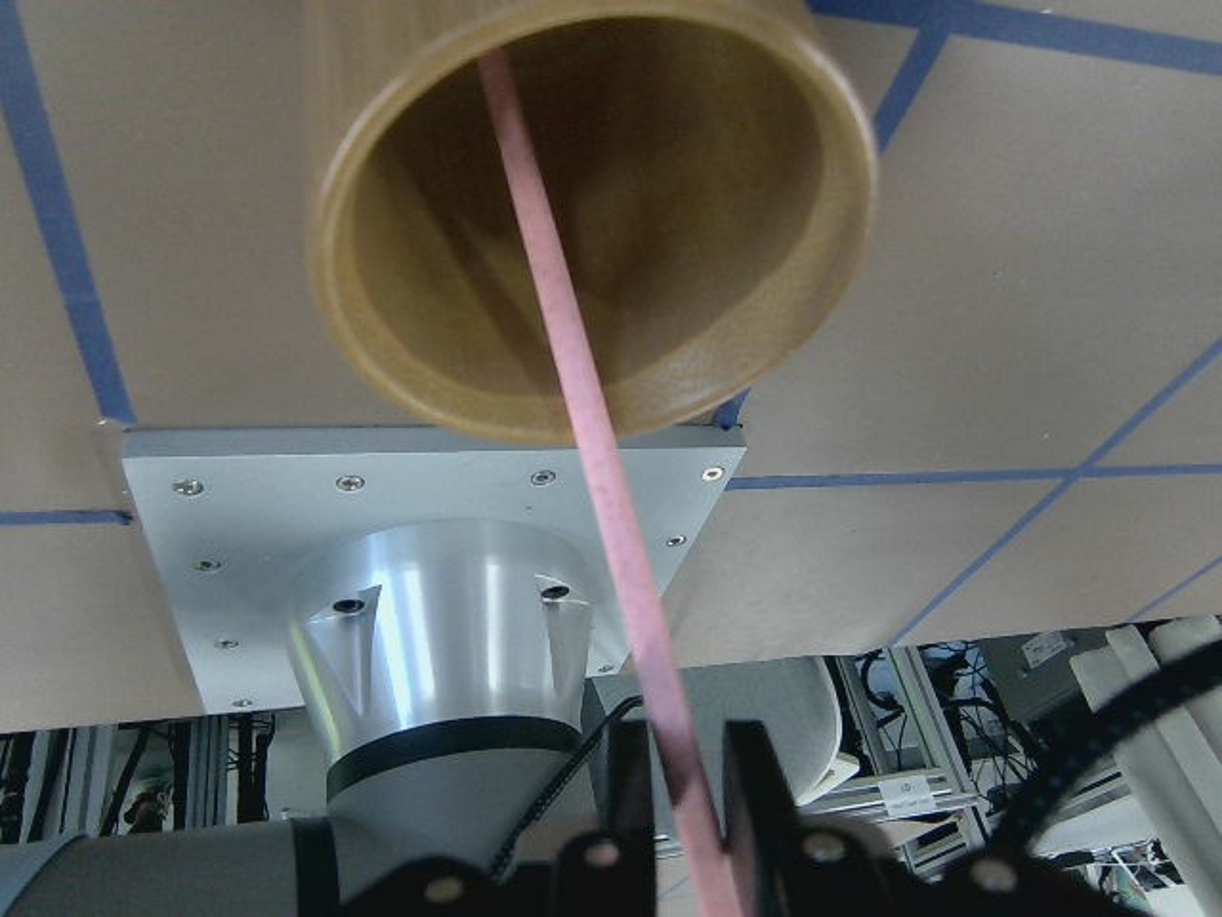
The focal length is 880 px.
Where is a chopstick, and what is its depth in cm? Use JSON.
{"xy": [596, 446], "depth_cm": 15.1}
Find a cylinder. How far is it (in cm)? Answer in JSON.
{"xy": [764, 287], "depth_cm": 14.9}
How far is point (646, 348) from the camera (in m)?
0.163
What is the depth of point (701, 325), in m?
0.158
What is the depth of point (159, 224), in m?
0.253
